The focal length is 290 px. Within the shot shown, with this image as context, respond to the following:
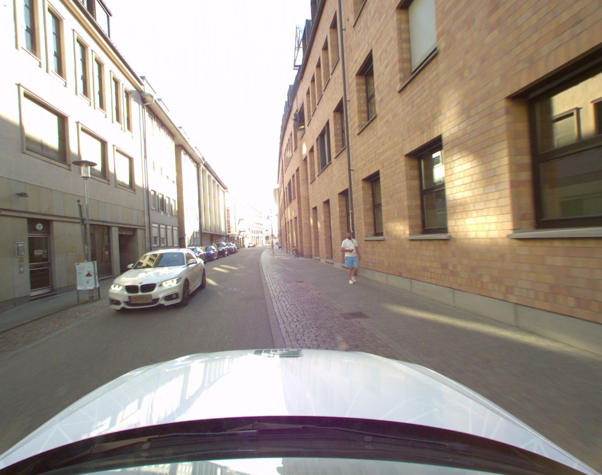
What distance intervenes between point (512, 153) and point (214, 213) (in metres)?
41.5

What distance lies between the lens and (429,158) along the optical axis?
8062mm

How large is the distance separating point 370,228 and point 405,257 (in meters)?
2.91

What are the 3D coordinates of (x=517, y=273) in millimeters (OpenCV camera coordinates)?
(3242, 536, 4769)

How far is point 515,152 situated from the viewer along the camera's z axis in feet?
16.0

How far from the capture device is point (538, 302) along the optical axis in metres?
4.48

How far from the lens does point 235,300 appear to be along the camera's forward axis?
7.60 meters

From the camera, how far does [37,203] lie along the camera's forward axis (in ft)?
30.8

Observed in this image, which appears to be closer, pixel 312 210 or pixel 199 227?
pixel 312 210

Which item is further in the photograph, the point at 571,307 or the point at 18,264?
the point at 18,264

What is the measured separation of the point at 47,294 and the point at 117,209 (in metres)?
6.40

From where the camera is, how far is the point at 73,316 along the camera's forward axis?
6.57 m

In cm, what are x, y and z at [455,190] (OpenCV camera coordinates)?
(295, -89, 597)

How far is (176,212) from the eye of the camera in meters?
25.7

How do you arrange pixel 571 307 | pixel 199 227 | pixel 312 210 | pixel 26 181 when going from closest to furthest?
pixel 571 307, pixel 26 181, pixel 312 210, pixel 199 227

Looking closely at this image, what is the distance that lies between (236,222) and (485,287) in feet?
216

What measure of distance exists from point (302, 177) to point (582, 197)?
18.8 m

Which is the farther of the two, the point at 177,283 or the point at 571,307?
the point at 177,283

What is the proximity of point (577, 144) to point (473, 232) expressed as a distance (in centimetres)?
185

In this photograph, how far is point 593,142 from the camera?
13.2 feet

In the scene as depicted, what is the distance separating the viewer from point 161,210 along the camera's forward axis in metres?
21.9

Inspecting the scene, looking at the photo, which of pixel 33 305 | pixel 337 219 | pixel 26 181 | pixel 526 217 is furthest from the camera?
pixel 337 219

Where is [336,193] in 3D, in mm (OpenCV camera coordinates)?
(1589, -2036, 13900)
